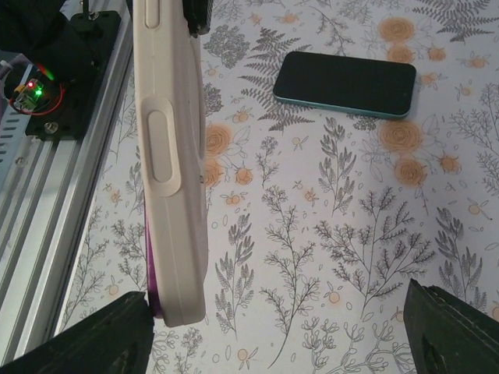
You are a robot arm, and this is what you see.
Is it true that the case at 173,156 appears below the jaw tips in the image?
no
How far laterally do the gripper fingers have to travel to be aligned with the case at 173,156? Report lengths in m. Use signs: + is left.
0.031
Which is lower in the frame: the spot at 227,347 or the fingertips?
the spot at 227,347
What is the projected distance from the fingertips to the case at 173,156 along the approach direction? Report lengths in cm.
1.4
